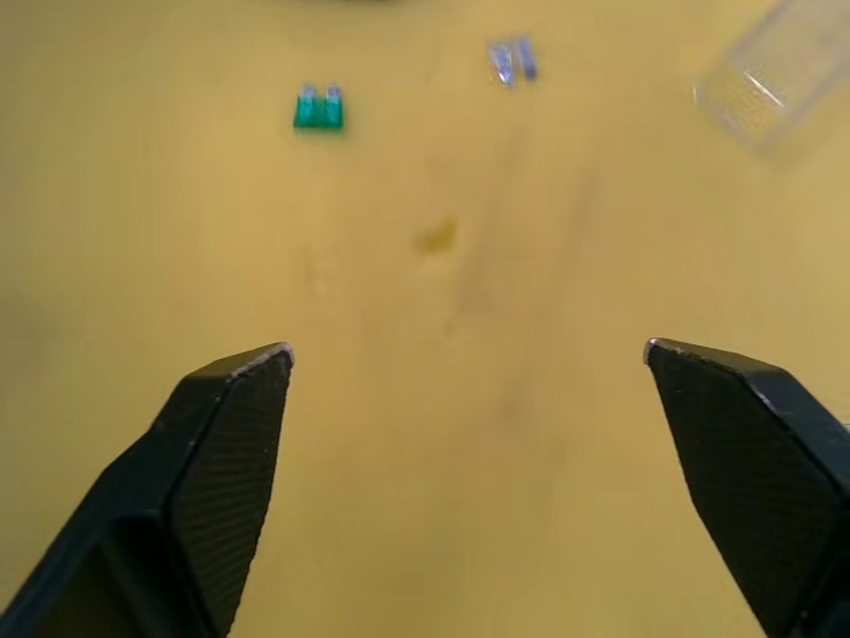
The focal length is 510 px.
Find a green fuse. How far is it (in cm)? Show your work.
Pixel: (318, 108)
Edge pixels: (296, 108), (343, 108)
Apparent size = 343 − 296 = 47 px
Real size ≈ 1.8 cm
Depth = focal length × real size / apparent size = 510 × 1.8 / 47 = 19.5 cm
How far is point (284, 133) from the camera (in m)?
0.203
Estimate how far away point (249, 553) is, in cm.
7.8
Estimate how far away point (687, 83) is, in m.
0.230
